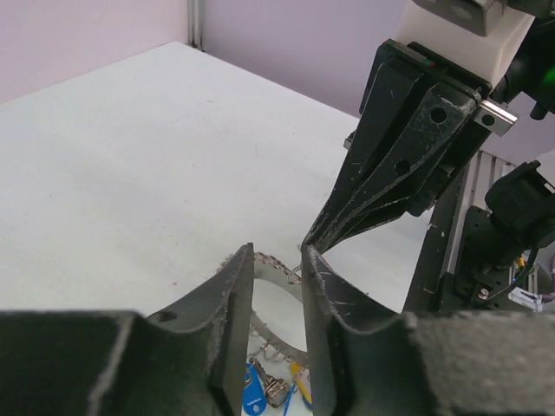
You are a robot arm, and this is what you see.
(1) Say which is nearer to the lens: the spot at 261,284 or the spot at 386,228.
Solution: The spot at 261,284
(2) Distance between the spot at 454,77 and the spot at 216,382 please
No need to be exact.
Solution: 176 millimeters
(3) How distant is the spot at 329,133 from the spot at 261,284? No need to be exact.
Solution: 371 millimeters
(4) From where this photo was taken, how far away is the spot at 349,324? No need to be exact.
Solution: 64 millimeters
